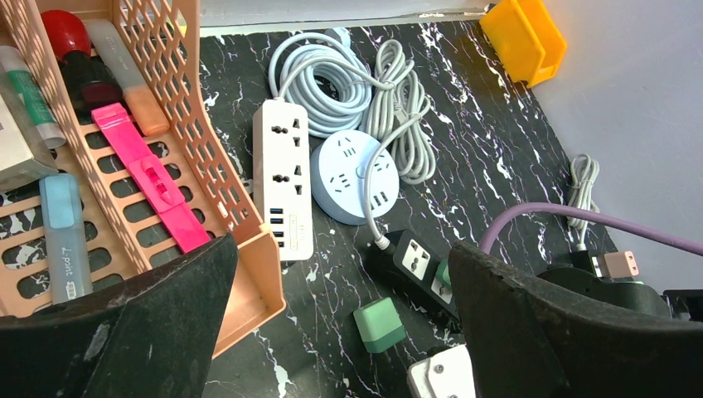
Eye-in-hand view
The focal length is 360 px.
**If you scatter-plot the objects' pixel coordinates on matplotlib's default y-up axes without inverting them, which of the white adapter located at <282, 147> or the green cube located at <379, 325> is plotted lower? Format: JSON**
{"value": "the white adapter"}

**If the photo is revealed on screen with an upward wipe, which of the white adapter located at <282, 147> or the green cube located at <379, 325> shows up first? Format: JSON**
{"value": "the green cube"}

